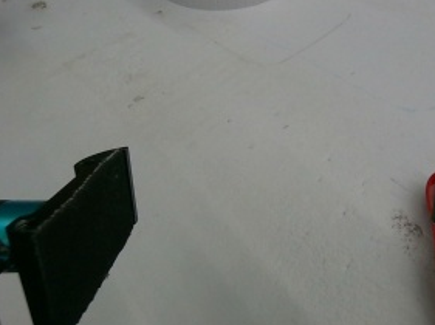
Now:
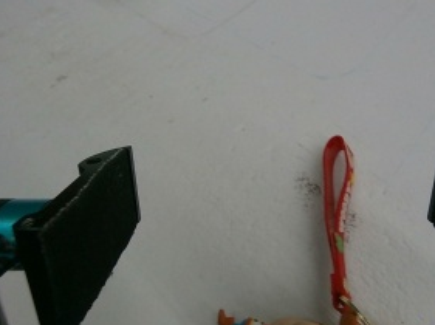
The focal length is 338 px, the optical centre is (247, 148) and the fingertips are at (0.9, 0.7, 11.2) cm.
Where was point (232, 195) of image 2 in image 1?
[323, 230]
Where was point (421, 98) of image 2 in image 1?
out of view
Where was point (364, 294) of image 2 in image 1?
out of view
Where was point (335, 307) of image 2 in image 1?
out of view
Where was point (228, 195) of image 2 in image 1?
[318, 230]
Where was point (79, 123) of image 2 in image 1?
[156, 143]
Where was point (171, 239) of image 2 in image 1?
[256, 274]
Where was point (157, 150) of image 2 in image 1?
[238, 176]
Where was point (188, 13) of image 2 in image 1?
[263, 41]
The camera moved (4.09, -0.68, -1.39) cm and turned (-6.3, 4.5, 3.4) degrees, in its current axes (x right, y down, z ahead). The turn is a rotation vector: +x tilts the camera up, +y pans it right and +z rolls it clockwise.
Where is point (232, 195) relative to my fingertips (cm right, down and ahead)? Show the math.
Match in image 1: (323, 230)
Lens distortion: small
With the camera's turn undone = (323, 230) rotated by (6.3, -4.5, -3.4) degrees = (298, 187)
Parallax in x = 298 - 232 = 66 px
Pixels from centre = 298 - 247 = 51 px
Depth = (focal length · move right - pixels from centre · move ahead) / parallax = (338 · 4.09 - 51 · (-1.39)) / 66 = (1382.42 - (-70.89)) / 66 = 1453.31 / 66 = 22.0 cm
Right of the camera = (x - centre x) · depth / focal length = (232 - 247) · 22.0 / 338 = -1.0 cm
Down from the camera = (y - centre y) · depth / focal length = (195 - 148) · 22.0 / 338 = 3.1 cm
From the fingertips = (right, down, depth) - fingertips = (-1.0, 3.1, 22.0) - (0.9, 0.7, 11.2) = (-1.9, 2.4, 10.8) cm
If I closed now, would that point be between the fingertips? no
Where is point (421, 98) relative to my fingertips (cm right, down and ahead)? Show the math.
Match in image 1: out of view, so can't triangulate
Depth ≈ 26.4 cm
Right of the camera = (x - centre x) · depth / focal length = (421 - 247) · 26.4 / 338 = 13.6 cm
Down from the camera = (y - centre y) · depth / focal length = (98 - 148) · 26.4 / 338 = -3.9 cm
From the fingertips = (right, down, depth) - fingertips = (13.6, -3.9, 26.4) - (0.9, 0.7, 11.2) = (12.7, -4.6, 15.2) cm
If I closed now, would that point be between the fingertips? no
